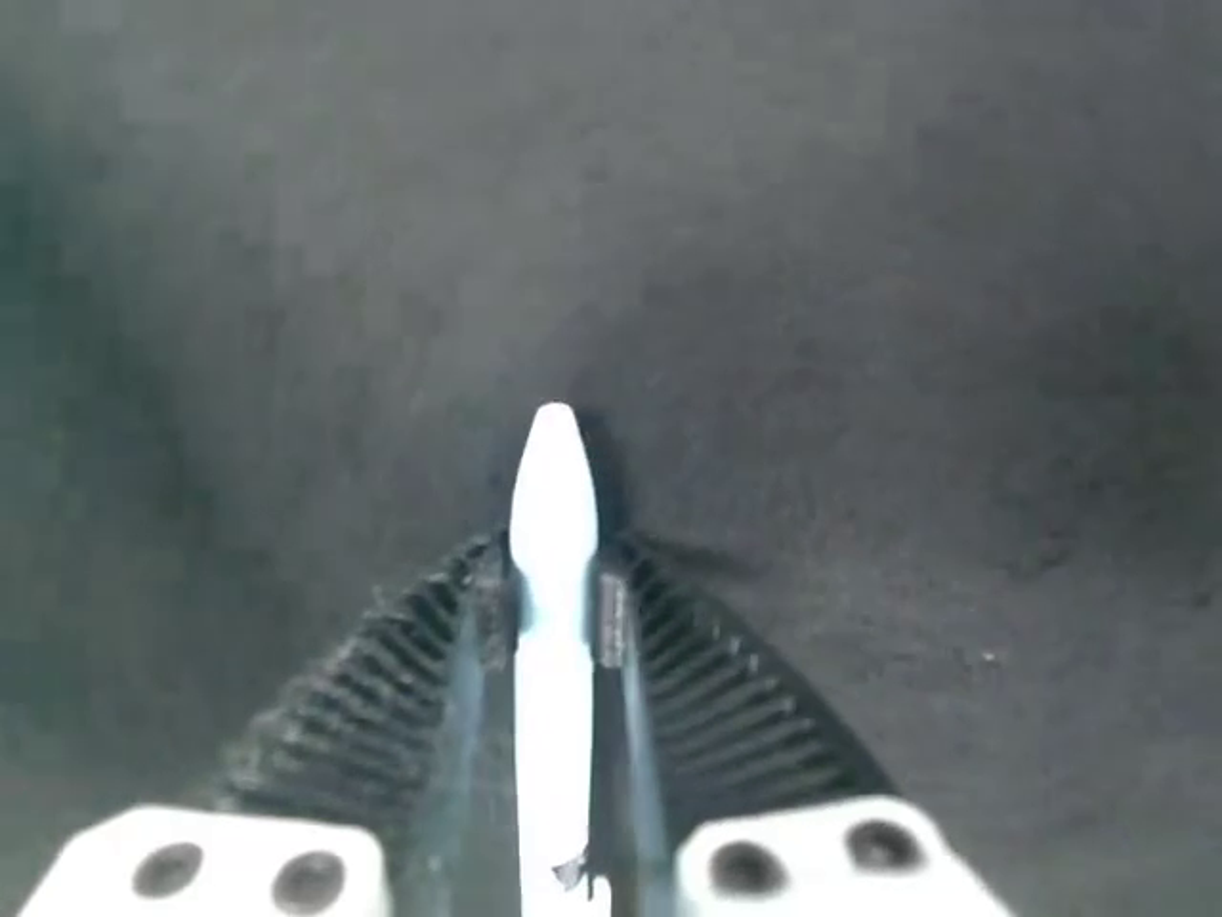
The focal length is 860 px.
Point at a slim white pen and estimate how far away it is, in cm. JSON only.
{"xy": [554, 520], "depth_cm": 11.9}
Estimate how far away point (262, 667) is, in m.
0.140
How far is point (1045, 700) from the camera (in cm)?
13.4
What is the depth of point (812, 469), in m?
0.118
